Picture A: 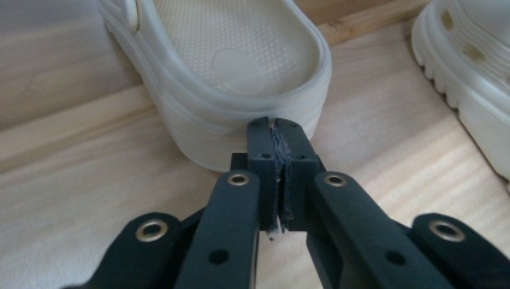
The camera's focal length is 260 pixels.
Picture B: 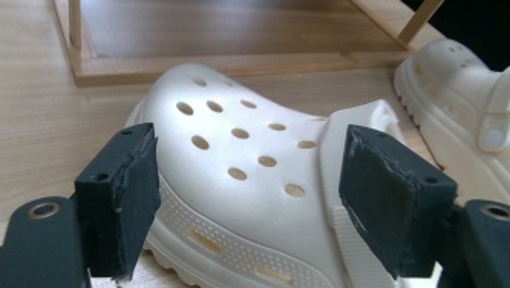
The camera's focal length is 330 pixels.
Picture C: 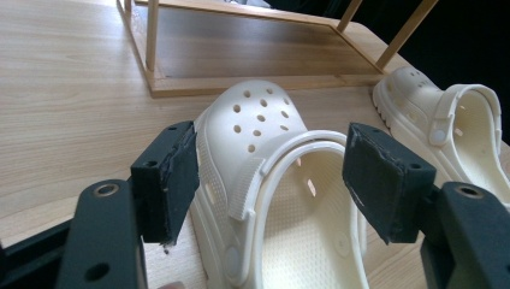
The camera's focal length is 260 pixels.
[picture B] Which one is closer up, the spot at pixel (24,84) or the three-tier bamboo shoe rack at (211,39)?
The spot at pixel (24,84).
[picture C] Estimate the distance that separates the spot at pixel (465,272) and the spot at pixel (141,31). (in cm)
38.9 cm.
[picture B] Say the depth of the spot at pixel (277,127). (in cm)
18.2 cm.
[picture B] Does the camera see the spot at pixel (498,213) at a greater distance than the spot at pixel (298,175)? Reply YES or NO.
NO.
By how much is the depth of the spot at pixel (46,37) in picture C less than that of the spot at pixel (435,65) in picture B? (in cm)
8.9 cm.
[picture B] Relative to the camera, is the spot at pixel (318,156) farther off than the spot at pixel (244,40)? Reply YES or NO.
NO.
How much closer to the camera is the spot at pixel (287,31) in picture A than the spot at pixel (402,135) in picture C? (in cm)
20.0 cm.
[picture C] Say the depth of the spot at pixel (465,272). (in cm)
5.2 cm.
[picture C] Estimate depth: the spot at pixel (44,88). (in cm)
24.2 cm.
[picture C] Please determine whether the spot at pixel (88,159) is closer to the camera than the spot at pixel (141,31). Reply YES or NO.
YES.
